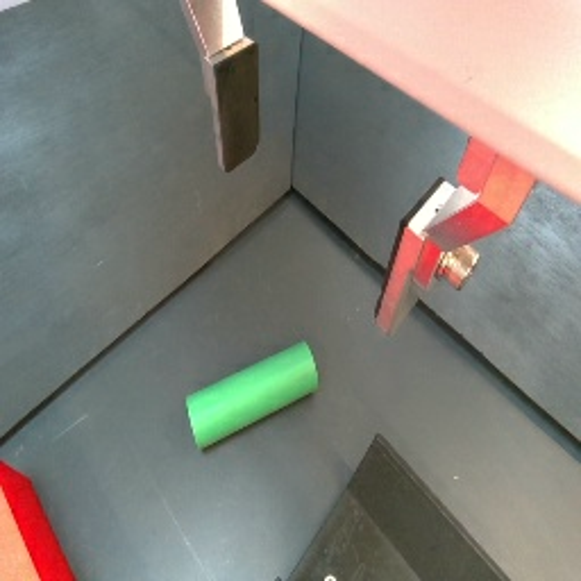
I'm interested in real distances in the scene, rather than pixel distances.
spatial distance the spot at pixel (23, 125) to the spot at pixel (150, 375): 179 mm
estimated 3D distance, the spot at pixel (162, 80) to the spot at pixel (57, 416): 239 mm
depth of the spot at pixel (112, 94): 305 mm
